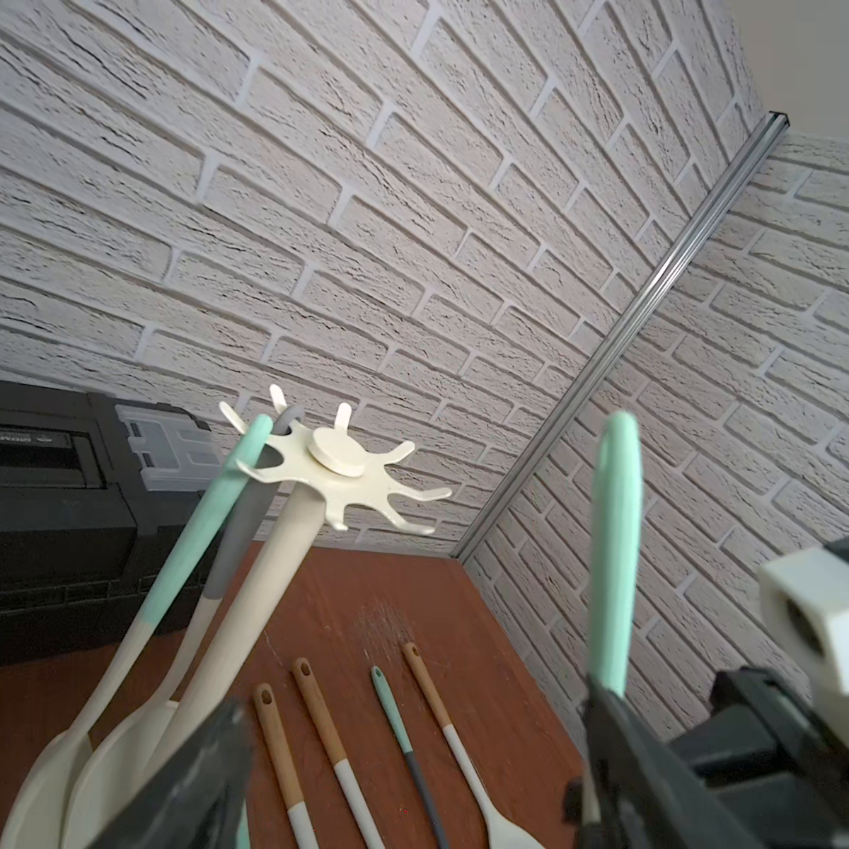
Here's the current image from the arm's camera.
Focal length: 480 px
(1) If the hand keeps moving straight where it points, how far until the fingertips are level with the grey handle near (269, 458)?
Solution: approx. 113 mm
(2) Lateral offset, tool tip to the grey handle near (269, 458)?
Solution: 64 mm left
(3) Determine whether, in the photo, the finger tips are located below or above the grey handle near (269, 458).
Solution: below
